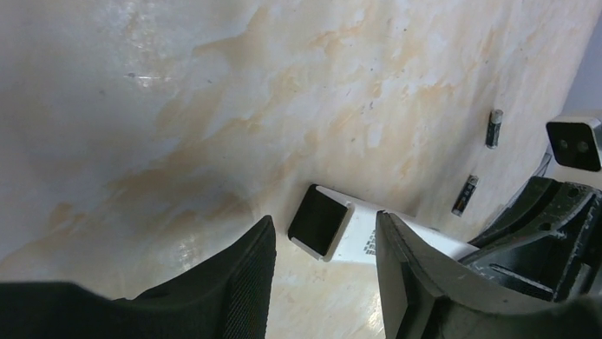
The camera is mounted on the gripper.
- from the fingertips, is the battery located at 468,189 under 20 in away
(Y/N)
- Y
